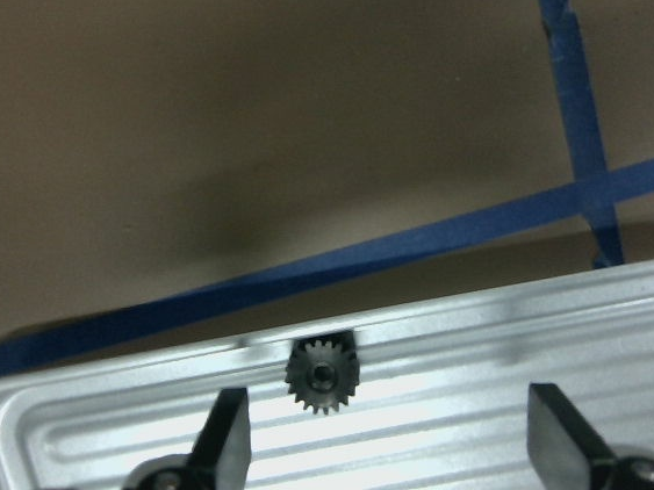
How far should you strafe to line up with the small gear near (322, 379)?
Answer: 1.9 centimetres left.
